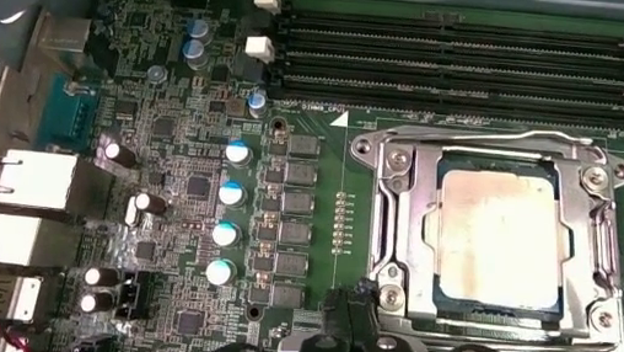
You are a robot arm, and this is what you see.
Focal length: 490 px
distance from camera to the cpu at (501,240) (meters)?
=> 0.164 meters or so.
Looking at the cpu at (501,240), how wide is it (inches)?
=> I'd say 1.8 inches.
